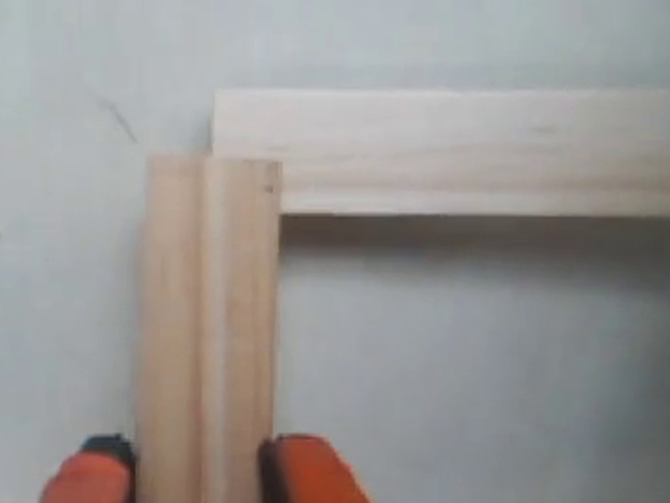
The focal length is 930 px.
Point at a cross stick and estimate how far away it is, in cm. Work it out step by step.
Position in the image: (516, 153)
Edges: (513, 215), (514, 91)
Span in the image = √((514 − 513)² + (215 − 91)²) = 124 px
Real span ≈ 1.6 cm
Distance from the camera = focal length × real span / span in the image = 930 × 1.6 / 124 = 12.0 cm
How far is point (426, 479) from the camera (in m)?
0.142
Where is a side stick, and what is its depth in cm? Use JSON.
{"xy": [209, 279], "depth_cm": 11.1}
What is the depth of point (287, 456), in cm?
10.6
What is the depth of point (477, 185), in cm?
12.4
